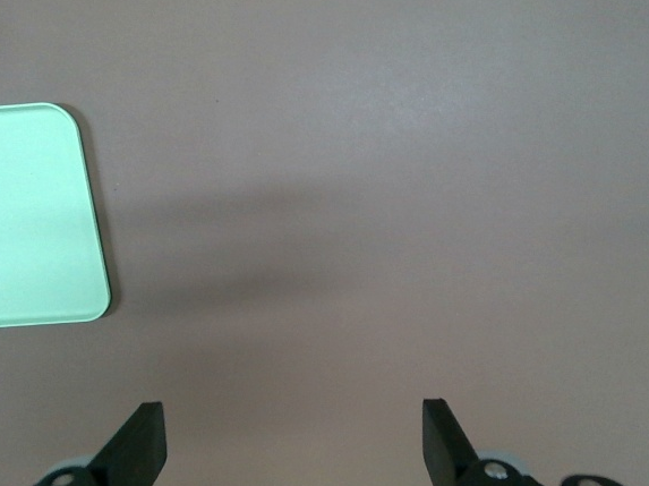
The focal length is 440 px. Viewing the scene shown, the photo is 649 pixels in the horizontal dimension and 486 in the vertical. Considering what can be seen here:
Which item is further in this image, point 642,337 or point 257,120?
point 642,337

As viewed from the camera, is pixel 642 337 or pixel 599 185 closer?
pixel 599 185

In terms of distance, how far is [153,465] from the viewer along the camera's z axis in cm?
13.8

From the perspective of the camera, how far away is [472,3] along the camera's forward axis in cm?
47.6

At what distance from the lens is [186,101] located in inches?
19.76

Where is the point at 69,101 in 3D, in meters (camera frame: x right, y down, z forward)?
(-0.294, -0.164, 0.503)

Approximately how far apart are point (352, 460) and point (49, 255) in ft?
1.584

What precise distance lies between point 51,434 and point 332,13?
66.0 centimetres

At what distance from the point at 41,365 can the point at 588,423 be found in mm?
742

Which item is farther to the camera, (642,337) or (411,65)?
(642,337)

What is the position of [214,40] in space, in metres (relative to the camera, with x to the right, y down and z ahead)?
(-0.122, -0.226, 0.487)

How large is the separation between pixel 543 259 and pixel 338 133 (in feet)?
0.969

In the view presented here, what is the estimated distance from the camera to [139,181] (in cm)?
52.3

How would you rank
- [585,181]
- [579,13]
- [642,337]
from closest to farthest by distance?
[579,13], [585,181], [642,337]

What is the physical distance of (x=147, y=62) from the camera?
0.493m

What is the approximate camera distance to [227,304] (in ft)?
1.824

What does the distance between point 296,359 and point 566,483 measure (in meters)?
0.495

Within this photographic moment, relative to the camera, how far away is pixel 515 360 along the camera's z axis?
569mm

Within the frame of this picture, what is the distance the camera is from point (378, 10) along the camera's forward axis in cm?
47.8

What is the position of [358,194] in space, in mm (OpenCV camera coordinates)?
(40, -58, 523)

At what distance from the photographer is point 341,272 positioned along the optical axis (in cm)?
54.5

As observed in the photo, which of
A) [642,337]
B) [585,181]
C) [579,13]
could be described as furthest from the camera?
[642,337]

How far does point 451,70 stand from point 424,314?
0.291 metres
